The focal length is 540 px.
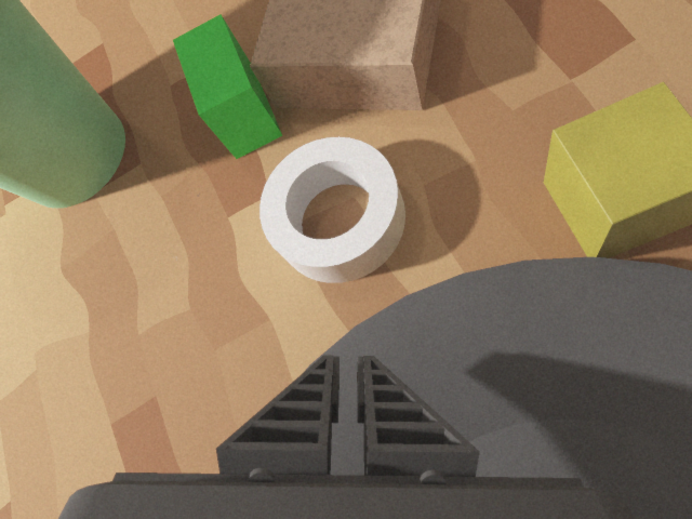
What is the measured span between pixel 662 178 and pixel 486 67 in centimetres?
9.5

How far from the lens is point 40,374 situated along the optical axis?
0.23 metres

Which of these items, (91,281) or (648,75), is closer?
(648,75)

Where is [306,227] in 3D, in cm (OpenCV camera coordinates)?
(-1.6, -1.3, 21.9)

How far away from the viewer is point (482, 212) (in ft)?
0.67

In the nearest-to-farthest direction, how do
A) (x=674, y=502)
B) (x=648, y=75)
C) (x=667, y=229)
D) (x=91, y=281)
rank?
(x=674, y=502) < (x=667, y=229) < (x=648, y=75) < (x=91, y=281)

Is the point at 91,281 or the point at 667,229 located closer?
the point at 667,229

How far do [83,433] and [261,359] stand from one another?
0.08m

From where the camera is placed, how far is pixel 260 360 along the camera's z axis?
0.20m

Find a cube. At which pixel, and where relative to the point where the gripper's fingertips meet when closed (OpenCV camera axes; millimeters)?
(624, 172), offset (80, -56, 1)

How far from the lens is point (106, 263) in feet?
0.78

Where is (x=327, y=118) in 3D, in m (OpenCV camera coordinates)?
(-0.008, -0.061, 0.235)

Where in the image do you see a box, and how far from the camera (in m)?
[346,53], 0.206 m

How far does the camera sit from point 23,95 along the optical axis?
19.8 cm

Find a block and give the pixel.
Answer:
(226, 88)

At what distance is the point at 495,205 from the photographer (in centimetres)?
20.2

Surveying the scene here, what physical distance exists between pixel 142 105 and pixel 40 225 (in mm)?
75

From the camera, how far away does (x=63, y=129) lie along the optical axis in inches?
8.63

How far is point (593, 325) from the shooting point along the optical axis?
0.551 feet

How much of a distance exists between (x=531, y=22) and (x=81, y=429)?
0.25 metres
